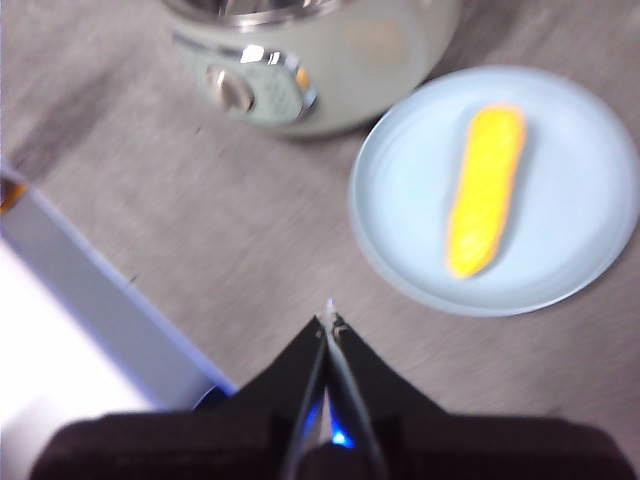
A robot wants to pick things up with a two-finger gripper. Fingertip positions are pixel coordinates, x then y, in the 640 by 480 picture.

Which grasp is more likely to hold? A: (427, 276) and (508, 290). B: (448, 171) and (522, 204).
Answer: B

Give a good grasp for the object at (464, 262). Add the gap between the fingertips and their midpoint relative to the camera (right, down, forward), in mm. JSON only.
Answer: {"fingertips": [[444, 192], [523, 203]], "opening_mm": 58, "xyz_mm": [118, -31, 345]}

